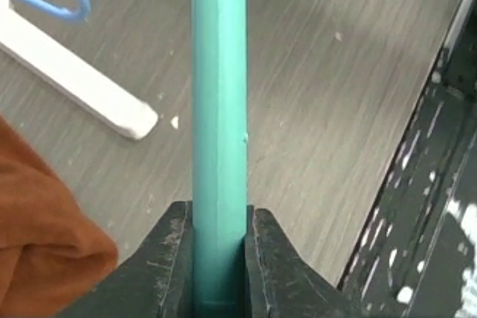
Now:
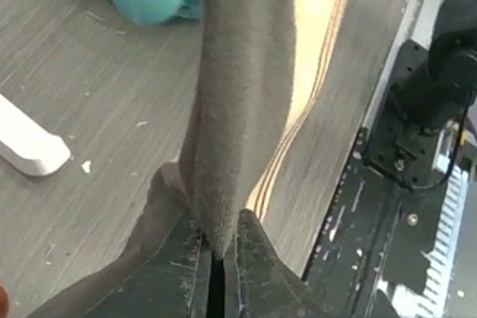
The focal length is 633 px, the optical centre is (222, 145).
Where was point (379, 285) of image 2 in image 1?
[450, 207]
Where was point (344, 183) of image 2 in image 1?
[421, 108]
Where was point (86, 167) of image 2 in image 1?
[175, 122]
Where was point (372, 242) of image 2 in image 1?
[446, 165]
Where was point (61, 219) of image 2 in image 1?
[157, 172]
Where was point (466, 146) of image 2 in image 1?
out of view
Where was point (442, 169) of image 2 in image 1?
out of view
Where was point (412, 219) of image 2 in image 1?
out of view
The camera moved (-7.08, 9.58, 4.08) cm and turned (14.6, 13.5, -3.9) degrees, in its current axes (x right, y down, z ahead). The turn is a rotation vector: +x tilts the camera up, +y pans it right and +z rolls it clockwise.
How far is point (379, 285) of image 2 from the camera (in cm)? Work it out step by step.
Match in image 1: (450, 207)
Lens distortion: small
Without the rotation = (450, 207) rotated by (-14.6, -13.5, 3.9) degrees = (290, 381)
Parallax in y = 381 - 285 = 96 px
Pixels from centre = 381 - 145 = 236 px
Depth = (focal length * move down - pixels from centre * move ahead) / parallax = (633 * 9.58 - 236 * 4.08) / 96 = (6064.14 - 962.88) / 96 = 5101.26 / 96 = 53.1 cm
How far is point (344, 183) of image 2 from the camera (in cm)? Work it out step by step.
Match in image 1: (421, 108)
Lens distortion: small
Without the rotation = (421, 108) rotated by (-14.6, -13.5, 3.9) degrees = (264, 278)
Parallax in y = 278 - 183 = 95 px
Pixels from centre = 278 - 145 = 133 px
Depth = (focal length * move down - pixels from centre * move ahead) / parallax = (633 * 9.58 - 133 * 4.08) / 95 = (6064.14 - 542.64) / 95 = 5521.5 / 95 = 58.1 cm
